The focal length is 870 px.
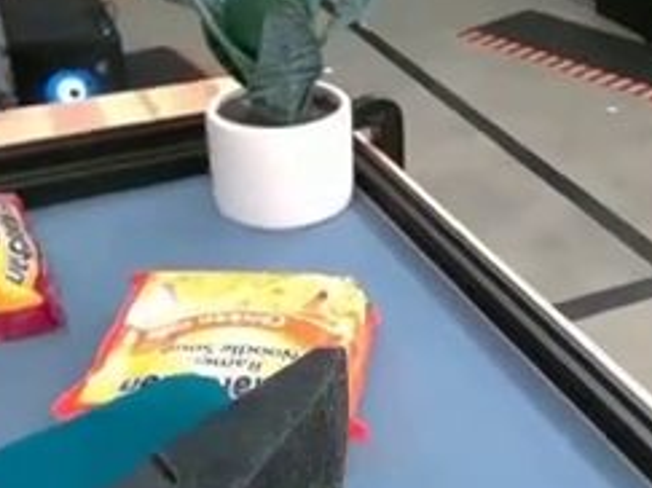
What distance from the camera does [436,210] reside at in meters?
0.59

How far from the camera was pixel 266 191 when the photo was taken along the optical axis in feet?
1.95

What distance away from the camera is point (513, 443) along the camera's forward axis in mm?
424

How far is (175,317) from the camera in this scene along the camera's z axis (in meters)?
0.47

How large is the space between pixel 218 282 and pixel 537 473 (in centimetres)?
20.1

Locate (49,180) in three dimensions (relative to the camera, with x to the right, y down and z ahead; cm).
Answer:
(-18.7, -4.4, 64.5)

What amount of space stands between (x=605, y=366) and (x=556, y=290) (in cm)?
155.9

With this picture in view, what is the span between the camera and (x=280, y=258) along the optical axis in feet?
1.89

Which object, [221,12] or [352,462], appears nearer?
[352,462]

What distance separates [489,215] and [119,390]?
189.3 centimetres

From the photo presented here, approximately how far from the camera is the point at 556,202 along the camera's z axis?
2.29 m

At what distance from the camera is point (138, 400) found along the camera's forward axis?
0.38m

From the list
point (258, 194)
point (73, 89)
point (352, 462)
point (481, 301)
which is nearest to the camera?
point (352, 462)

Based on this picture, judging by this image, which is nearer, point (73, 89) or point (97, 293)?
point (97, 293)

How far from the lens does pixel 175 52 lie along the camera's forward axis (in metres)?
3.06

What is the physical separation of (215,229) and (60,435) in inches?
10.43

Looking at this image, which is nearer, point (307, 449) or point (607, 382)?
point (307, 449)

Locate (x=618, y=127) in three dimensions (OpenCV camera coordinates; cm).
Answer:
(92.6, -37.1, 266.5)

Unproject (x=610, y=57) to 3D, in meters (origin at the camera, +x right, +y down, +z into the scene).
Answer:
(1.077, -0.709, 3.190)

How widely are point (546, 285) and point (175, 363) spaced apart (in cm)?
164.1

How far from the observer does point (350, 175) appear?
0.62m

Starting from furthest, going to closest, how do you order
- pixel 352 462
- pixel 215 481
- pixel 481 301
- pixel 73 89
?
pixel 73 89, pixel 481 301, pixel 352 462, pixel 215 481

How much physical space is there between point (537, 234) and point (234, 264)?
1.69m
